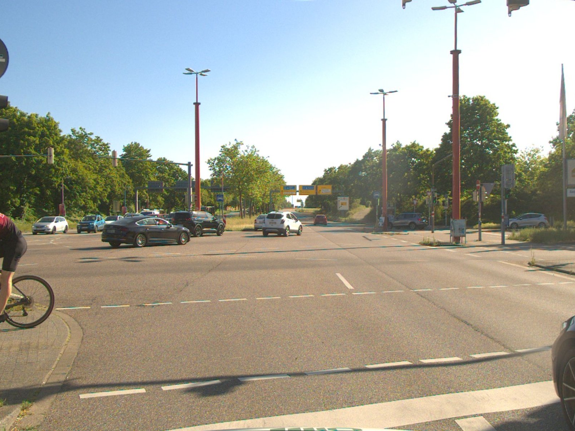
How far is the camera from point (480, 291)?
12.0 metres

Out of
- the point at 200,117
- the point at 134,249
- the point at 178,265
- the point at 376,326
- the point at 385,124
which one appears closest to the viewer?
the point at 376,326

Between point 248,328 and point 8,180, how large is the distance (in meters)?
61.3

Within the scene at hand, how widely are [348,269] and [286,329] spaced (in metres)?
8.50

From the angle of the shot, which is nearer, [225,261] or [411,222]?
[225,261]

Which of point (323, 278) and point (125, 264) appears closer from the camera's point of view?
point (323, 278)

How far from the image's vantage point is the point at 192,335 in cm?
756

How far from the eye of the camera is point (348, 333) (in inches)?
306

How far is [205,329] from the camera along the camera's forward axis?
797 cm

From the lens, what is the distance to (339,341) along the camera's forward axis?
729 cm

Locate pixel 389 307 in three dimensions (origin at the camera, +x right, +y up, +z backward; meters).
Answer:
(1.75, -1.51, -9.97)

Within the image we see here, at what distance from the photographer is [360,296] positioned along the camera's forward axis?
11.3m

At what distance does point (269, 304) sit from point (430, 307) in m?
2.79

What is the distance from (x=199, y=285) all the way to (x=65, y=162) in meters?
61.4

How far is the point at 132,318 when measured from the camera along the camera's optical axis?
8.78 m

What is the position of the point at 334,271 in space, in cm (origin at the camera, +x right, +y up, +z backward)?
(125, -145, -1568)

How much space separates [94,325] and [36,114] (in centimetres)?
6409

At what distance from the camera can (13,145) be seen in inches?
2448

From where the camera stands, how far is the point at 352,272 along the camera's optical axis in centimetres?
1574

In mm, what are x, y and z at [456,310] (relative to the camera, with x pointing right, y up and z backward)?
(2831, -1521, -9755)

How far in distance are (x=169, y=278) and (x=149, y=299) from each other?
311 cm

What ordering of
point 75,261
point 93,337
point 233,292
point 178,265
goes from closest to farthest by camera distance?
point 93,337, point 233,292, point 178,265, point 75,261

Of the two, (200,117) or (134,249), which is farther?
(200,117)
